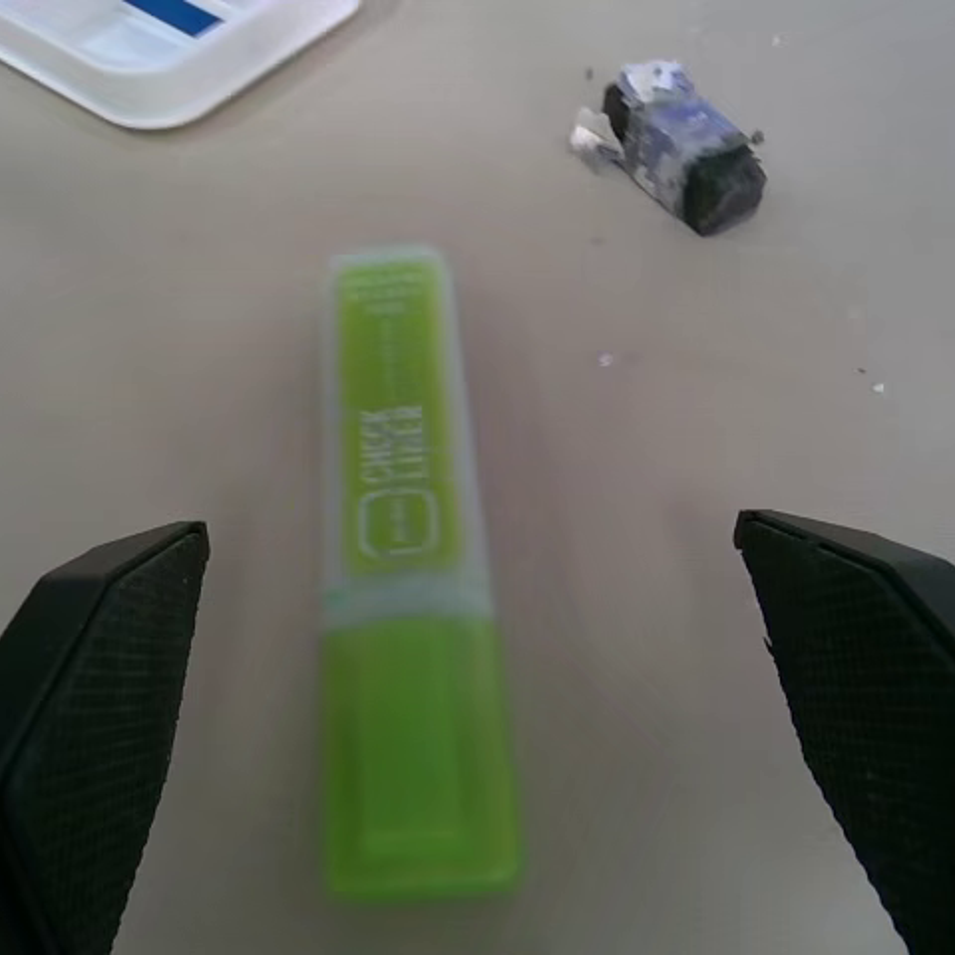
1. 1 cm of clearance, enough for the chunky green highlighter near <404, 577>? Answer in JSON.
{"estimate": false}
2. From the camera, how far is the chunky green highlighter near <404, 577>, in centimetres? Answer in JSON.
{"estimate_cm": 10.5}
